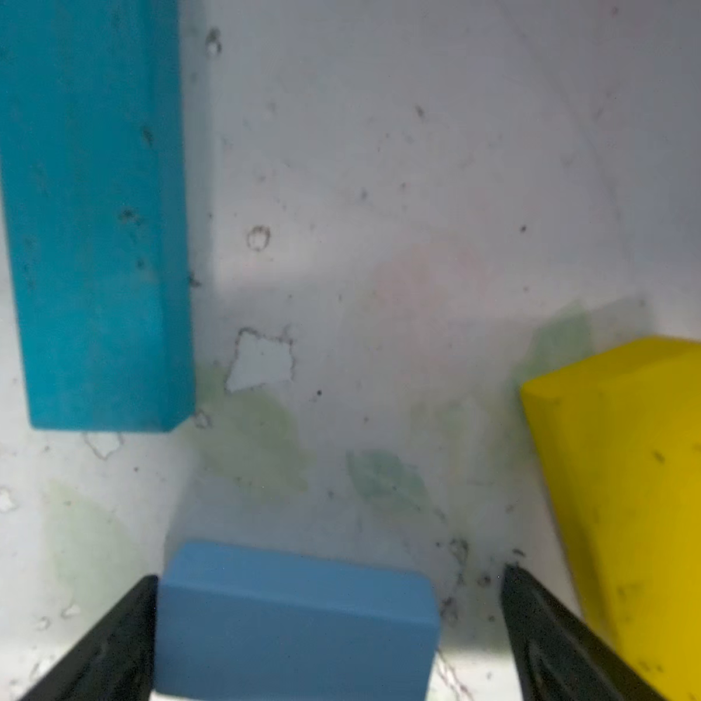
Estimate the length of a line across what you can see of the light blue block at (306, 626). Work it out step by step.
Real span ~ 5.9 cm
Edge pixels: (156, 618), (439, 634)
Span in pixels = sqrt((439 - 156)**2 + (634 - 618)**2) = 283 px
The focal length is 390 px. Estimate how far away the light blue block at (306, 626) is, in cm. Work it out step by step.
Distance from the camera = focal length * real span / span in pixels = 390 * 5.9 / 283 = 8.1 cm
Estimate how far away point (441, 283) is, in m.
0.08
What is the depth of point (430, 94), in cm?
7.7
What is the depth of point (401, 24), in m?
0.07
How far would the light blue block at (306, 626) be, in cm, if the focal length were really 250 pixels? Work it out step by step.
Distance from the camera = focal length * real span / span in pixels = 250 * 5.9 / 283 = 5.2 cm
